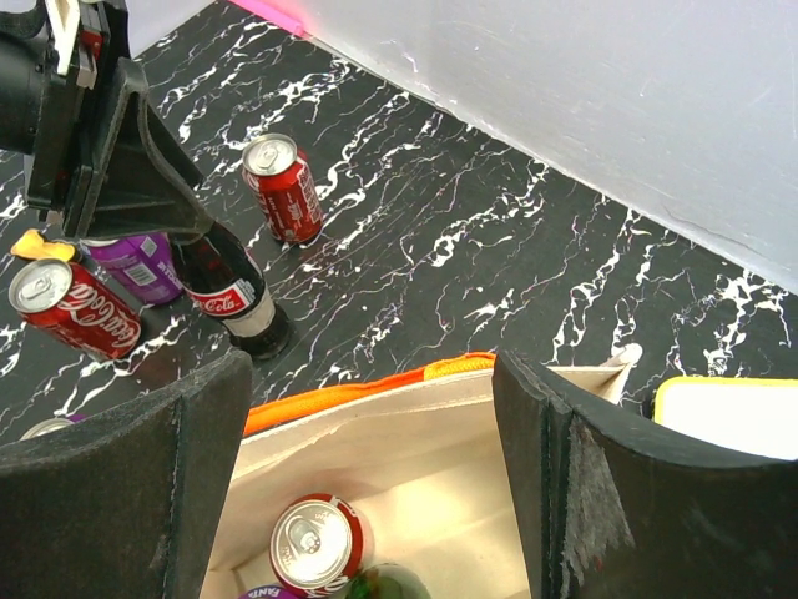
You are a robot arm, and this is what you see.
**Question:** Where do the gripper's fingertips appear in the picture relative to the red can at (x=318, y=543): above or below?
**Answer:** above

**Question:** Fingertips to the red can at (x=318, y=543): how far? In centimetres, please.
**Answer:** 23.1

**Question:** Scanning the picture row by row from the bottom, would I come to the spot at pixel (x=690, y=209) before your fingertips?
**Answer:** no

